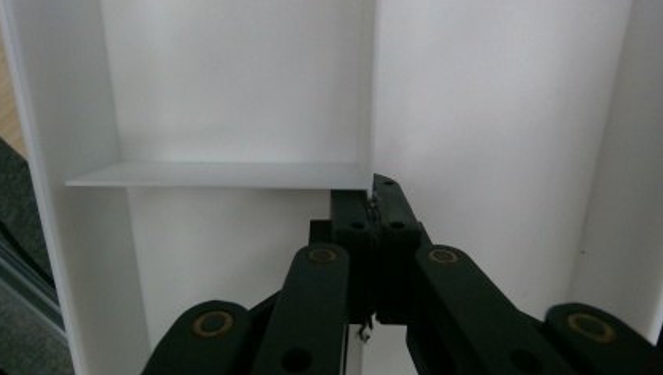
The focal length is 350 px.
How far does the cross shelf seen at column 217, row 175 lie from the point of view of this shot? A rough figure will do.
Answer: 13 cm
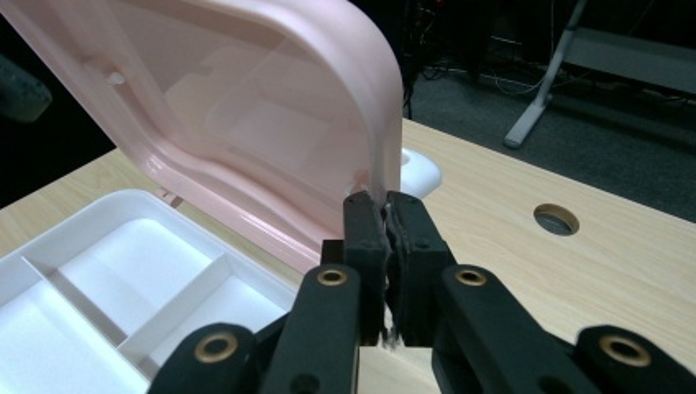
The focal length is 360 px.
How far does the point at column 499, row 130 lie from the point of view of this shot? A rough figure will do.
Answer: 157 cm
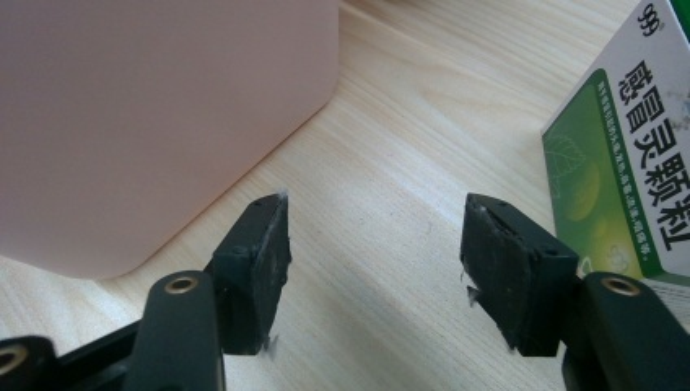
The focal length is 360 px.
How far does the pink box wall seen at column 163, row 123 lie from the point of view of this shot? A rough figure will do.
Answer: 11 cm
